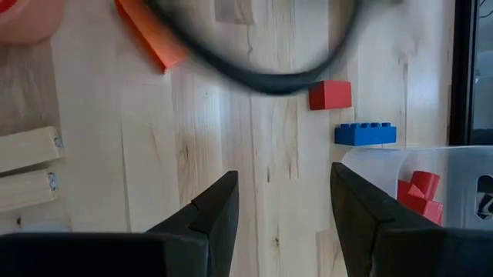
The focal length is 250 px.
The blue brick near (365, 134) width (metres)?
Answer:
0.025 m
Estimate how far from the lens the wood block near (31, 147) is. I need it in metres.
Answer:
0.180 m
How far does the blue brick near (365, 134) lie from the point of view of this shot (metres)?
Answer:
0.275 m
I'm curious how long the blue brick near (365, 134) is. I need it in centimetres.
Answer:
7.1 cm
